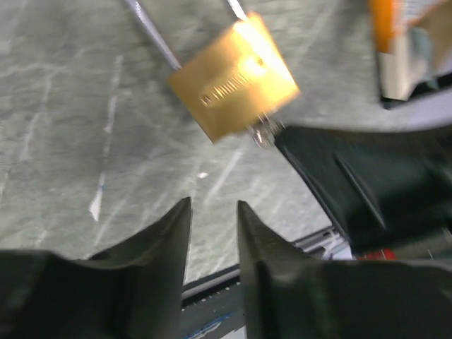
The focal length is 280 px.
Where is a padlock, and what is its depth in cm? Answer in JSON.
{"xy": [237, 81], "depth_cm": 14.0}
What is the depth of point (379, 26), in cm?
21.6
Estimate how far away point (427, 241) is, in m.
0.14
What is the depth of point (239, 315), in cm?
43.2
